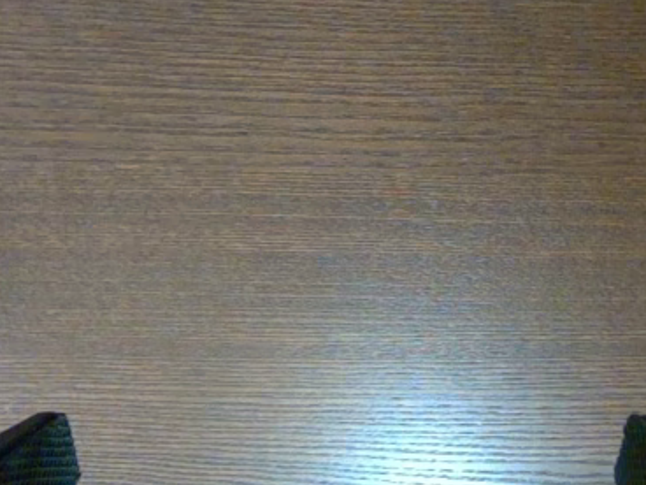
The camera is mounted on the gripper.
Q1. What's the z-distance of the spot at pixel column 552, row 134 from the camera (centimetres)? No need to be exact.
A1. 24

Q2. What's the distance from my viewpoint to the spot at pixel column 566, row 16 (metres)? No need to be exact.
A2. 0.24

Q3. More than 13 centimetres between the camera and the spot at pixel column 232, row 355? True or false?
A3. True.

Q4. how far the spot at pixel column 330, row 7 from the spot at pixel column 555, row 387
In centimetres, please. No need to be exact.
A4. 20

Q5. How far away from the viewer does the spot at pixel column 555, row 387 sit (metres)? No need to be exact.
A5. 0.26

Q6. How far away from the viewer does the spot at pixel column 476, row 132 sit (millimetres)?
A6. 243

